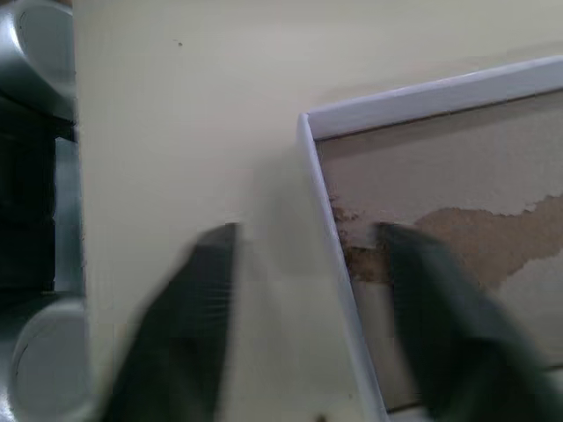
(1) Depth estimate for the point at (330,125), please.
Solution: It's 10.9 cm away.
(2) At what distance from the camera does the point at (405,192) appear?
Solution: Its depth is about 11.0 cm.
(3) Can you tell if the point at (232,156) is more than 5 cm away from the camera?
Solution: Yes.
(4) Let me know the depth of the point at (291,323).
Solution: Maybe 10.0 cm.
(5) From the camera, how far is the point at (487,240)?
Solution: Somewhere near 10.6 cm.
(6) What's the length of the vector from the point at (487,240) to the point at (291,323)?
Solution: approx 6.5 cm
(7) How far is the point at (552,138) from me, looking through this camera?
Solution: 11.2 cm from the camera.
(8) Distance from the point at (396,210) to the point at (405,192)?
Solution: It comes to 0.7 cm.
